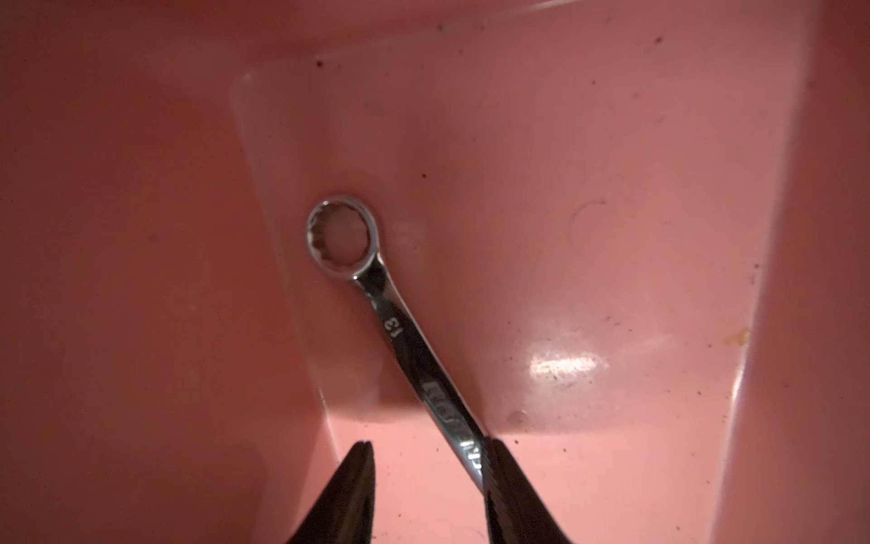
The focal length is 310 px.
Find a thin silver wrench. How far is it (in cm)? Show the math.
Position in the image: (367, 273)
Edge pixels: (319, 203), (480, 428)
Apparent size = sqrt((480 - 319)**2 + (428 - 203)**2) = 277 px
Actual size ~ 8.2 cm
Distance = focal length * actual size / apparent size = 310 * 8.2 / 277 = 9.2 cm
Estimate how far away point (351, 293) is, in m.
0.09
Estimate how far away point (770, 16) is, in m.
0.06
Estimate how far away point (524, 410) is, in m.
0.10
